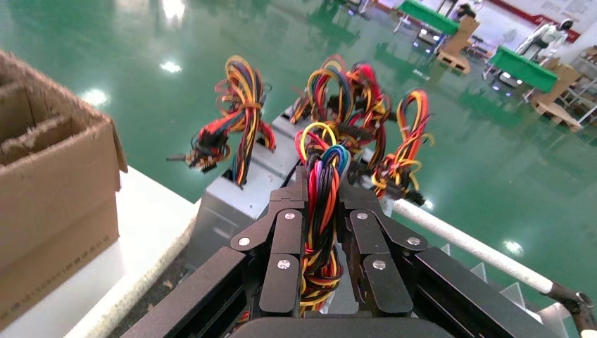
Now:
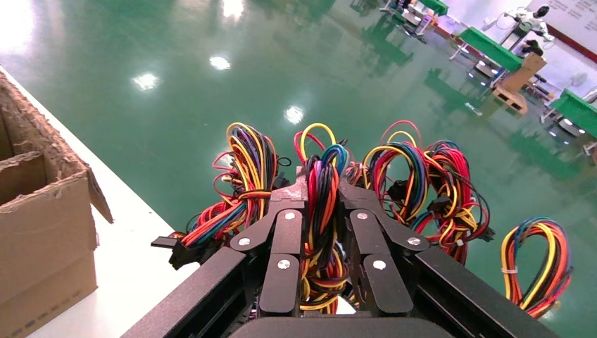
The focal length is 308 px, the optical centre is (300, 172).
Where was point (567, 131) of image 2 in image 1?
[507, 83]
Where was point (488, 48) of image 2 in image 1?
[427, 17]
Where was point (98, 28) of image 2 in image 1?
[42, 43]
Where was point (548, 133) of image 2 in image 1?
[491, 88]
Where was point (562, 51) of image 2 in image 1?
[491, 11]
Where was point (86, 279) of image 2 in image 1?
[110, 226]
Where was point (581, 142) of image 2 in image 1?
[520, 91]
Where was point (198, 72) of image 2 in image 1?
[153, 73]
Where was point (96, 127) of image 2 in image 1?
hidden
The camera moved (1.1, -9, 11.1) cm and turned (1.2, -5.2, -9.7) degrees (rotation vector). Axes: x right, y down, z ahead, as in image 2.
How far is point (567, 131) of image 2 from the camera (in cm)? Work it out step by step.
Same point in image 1: (507, 83)
Lens distortion: small
Without the rotation = (507, 83) rotated by (-1.2, 5.2, 9.7) degrees = (562, 125)
Disparity in y = 125 - 131 = -6 px, too small to triangulate
Depth by eye ≈ 356.6 cm
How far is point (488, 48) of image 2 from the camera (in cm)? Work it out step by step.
Same point in image 1: (427, 17)
Lens distortion: small
Without the rotation = (427, 17) rotated by (-1.2, 5.2, 9.7) degrees = (485, 45)
Disparity in x = 485 - 488 = -3 px, too small to triangulate
Depth by eye ≈ 330.4 cm
